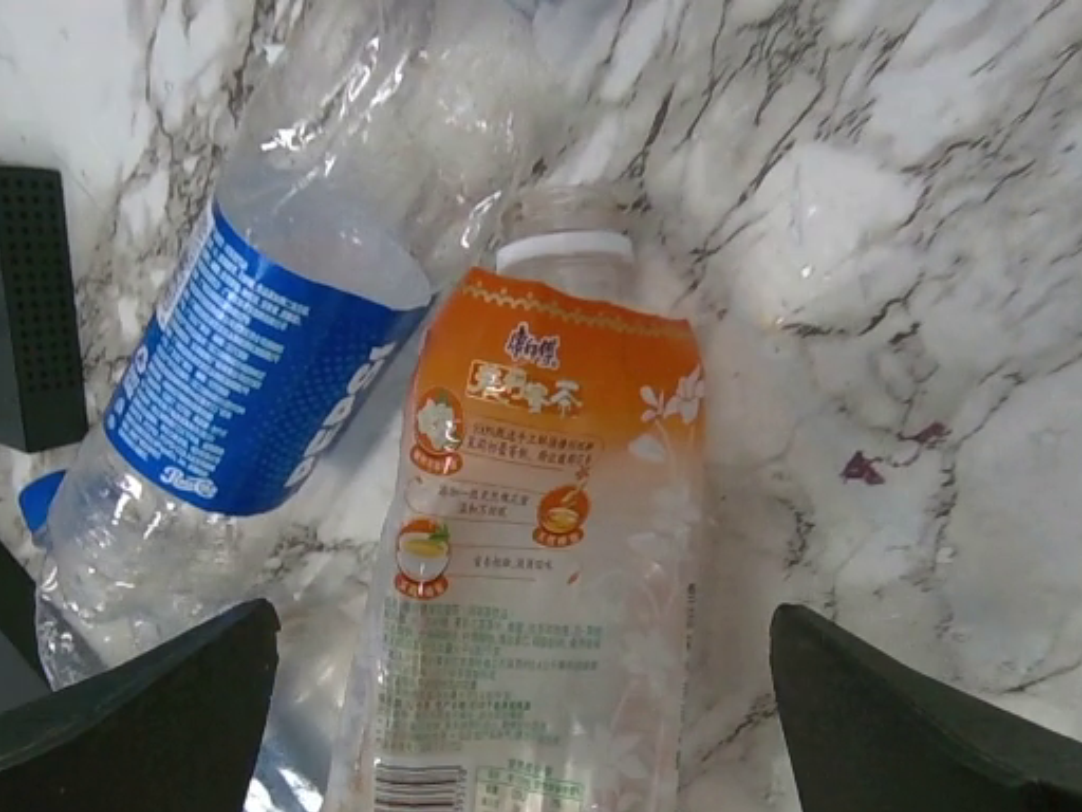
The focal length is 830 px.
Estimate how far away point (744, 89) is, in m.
0.180
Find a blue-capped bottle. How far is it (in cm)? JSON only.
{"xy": [392, 127], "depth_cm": 22.2}
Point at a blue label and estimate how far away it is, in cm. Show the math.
Location: (250, 371)
Edges: (148, 325), (344, 424)
Size in the image = √((344 - 148)² + (424 - 325)²) = 220 px
Actual size ≈ 5.3 cm
Depth = focal length · actual size / size in the image = 830 · 5.3 / 220 = 20.0 cm
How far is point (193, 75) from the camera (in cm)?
24.8
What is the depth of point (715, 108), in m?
0.183
